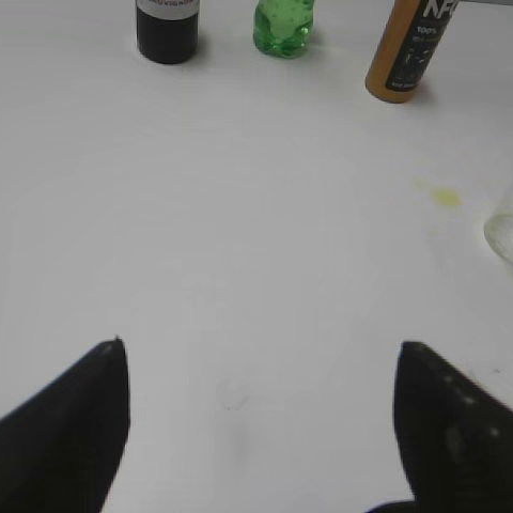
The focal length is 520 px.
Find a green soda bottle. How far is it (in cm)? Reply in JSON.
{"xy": [283, 27], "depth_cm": 49.9}
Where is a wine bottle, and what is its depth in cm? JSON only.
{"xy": [167, 29], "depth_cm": 47.4}
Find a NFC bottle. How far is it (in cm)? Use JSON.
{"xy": [410, 50], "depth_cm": 45.1}
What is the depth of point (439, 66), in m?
0.540
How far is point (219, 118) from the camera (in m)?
0.467
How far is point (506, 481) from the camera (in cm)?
7.1
